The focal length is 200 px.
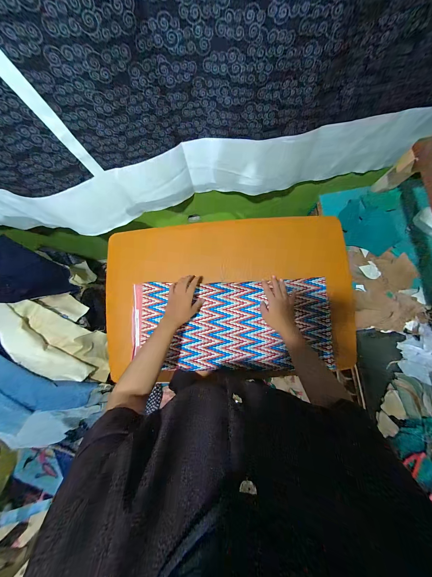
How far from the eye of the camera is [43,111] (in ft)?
1.182

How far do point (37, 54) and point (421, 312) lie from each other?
1.099m

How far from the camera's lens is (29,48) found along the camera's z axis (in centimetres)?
28.1

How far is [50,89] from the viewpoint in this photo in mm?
330

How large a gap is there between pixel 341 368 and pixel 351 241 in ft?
1.470

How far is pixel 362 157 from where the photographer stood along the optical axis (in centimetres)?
63.9

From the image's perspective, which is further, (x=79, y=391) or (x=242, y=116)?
(x=79, y=391)

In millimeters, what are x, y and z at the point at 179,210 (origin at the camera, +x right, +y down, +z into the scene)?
(-159, -340, 866)

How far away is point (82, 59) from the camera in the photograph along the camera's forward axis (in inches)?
11.96

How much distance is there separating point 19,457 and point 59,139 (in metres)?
1.762

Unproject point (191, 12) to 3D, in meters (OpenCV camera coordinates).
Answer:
(-0.037, -0.409, 0.294)

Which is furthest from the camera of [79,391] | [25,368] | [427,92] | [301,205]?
[301,205]

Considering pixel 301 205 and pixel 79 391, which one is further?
pixel 301 205

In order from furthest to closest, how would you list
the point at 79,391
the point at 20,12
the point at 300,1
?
1. the point at 79,391
2. the point at 300,1
3. the point at 20,12

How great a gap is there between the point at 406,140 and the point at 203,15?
0.613 m

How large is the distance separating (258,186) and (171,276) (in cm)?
43.1

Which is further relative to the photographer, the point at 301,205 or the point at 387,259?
the point at 301,205

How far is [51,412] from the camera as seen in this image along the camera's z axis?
695 millimetres

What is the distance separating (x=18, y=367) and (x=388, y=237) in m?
1.297

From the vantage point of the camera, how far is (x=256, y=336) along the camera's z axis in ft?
1.933

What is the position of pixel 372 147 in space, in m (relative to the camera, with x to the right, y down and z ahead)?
(0.464, -0.416, 0.586)

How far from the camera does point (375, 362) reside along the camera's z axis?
662mm

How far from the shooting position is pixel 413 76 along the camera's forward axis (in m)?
0.414
